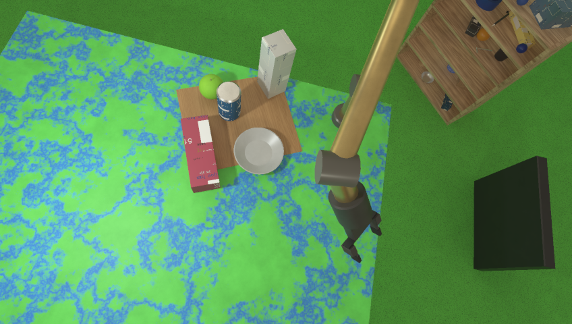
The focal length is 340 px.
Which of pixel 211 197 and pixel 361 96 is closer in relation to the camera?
pixel 361 96

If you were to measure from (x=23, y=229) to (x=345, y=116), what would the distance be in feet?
2.757

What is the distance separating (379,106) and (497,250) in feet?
3.527

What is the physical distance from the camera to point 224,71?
106.7 centimetres

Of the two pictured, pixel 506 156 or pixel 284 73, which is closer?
pixel 284 73

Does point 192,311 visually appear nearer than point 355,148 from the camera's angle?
No

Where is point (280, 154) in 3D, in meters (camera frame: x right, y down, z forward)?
(-0.017, -0.023, 0.981)

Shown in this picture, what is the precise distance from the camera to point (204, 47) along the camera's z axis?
6.470ft

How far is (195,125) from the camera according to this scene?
92.6cm

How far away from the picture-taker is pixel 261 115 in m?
1.033

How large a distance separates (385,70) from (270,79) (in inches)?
17.56

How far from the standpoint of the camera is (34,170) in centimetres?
89.0

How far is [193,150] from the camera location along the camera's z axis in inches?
35.50

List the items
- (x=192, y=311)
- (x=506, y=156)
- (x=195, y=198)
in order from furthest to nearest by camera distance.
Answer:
(x=506, y=156), (x=195, y=198), (x=192, y=311)

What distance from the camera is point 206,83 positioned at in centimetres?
96.8

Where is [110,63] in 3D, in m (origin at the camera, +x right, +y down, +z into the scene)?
(-0.533, -0.298, 1.020)

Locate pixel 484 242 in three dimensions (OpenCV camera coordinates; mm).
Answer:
(1021, 414, 1726)

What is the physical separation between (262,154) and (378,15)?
5.644 feet

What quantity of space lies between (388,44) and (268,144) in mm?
502

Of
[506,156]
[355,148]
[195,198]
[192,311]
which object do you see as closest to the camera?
[355,148]

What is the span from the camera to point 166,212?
902mm

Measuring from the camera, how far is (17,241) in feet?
2.722

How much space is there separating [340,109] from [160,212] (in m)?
0.596
